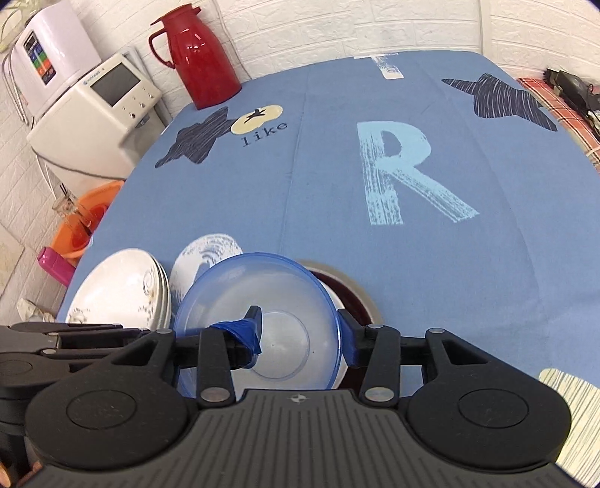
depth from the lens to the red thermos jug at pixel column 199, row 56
54 cm
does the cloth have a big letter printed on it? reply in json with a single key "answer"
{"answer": "yes"}
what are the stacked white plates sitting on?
the blue tablecloth
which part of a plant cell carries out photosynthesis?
the chloroplast
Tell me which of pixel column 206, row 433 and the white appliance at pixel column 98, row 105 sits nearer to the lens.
pixel column 206, row 433
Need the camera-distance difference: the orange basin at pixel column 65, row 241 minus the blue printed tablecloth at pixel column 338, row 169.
36 cm
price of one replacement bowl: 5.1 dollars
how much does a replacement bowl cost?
5.1 dollars
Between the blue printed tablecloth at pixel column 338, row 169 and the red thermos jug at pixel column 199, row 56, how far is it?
52 cm
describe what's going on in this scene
a black two-fingered gripper is at a translucent blue bowl over a table with a blue printed cloth. white plates are stacked to the left, and a red jug stands at the far edge near a white brick-patterned wall. some white machines and an orange basin are off to the left side.
